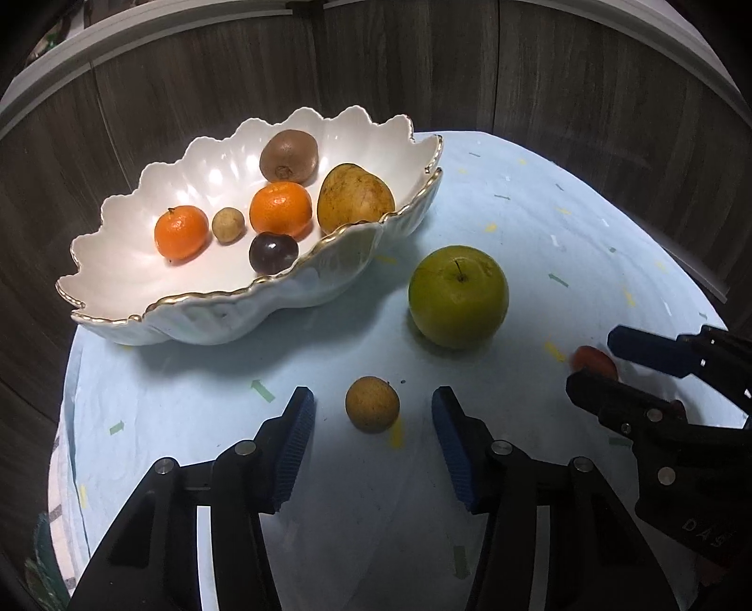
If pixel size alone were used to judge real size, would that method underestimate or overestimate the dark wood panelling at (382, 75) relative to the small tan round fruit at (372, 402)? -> Underestimate.
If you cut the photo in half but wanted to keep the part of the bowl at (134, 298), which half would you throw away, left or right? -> Right.
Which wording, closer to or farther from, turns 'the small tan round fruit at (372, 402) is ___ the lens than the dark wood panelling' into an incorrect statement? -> Farther from.
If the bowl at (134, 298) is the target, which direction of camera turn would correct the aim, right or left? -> Left.
